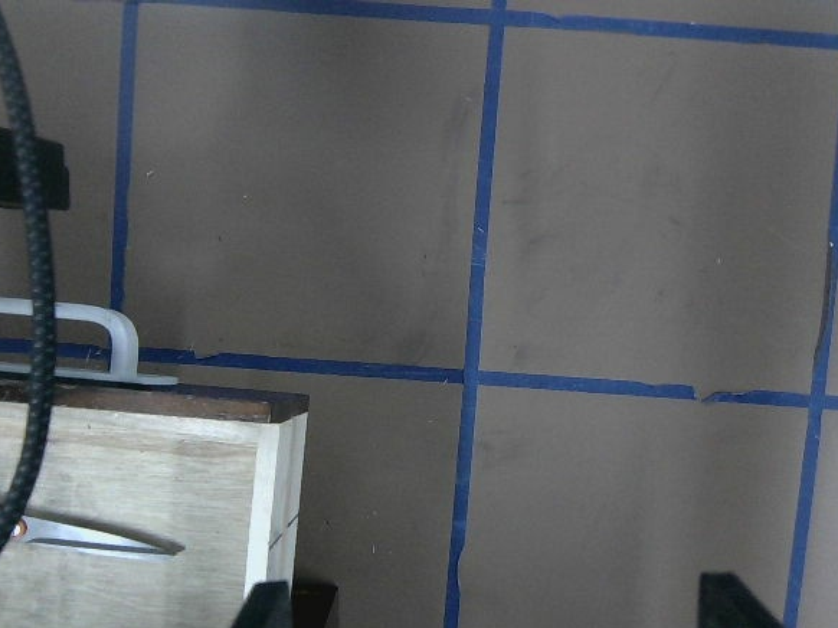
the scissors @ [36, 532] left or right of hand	left
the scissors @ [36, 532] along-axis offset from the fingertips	0.178 metres
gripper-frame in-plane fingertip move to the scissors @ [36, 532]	0.220 metres left, 0.054 metres down
